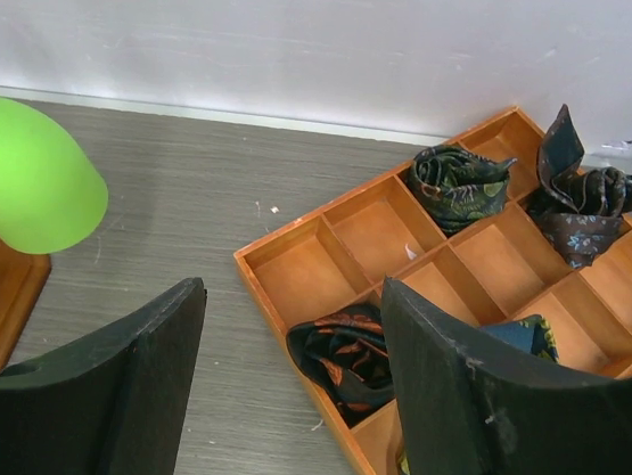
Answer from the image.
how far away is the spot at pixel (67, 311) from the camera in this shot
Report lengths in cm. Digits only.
39.8
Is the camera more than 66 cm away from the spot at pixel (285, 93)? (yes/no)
No.
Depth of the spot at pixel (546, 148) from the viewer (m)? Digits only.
0.415
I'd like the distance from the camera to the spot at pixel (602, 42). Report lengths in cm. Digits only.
41.2
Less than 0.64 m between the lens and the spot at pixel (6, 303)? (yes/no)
Yes.
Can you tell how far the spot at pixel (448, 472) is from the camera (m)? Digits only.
0.086
